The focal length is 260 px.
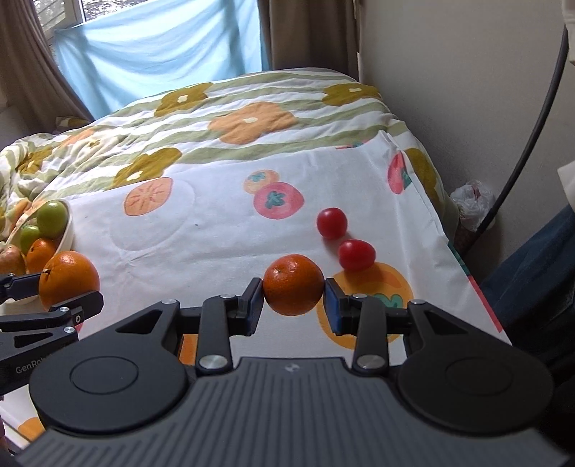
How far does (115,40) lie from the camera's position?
1.020 m

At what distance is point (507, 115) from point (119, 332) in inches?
30.76

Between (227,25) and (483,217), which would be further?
(227,25)

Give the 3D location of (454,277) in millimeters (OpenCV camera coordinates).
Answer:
(122, 43, 171)

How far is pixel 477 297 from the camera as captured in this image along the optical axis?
153mm

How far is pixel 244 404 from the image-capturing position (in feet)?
0.141

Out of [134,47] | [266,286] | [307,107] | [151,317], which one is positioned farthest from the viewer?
[134,47]

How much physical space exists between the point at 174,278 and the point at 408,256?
23.2 cm

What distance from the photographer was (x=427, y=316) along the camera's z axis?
0.263ft

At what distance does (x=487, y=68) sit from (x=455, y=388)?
0.781 m

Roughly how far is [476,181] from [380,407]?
0.822 m

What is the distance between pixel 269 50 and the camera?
1.238 metres

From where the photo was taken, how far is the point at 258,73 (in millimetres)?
1107

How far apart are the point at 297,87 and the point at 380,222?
889 mm

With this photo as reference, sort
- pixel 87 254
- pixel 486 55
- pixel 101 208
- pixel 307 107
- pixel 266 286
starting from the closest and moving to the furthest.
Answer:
pixel 266 286, pixel 87 254, pixel 101 208, pixel 486 55, pixel 307 107

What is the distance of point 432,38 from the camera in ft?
2.086

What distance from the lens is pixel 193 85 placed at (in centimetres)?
108.5

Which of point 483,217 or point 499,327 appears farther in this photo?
point 483,217

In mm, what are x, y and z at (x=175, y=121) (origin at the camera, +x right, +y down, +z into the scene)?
(-431, -371, 894)

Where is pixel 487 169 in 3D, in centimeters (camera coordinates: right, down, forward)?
(56.0, -14.6, 60.0)

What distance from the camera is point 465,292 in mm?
160

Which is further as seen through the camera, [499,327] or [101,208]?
[101,208]

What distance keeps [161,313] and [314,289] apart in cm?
7.3
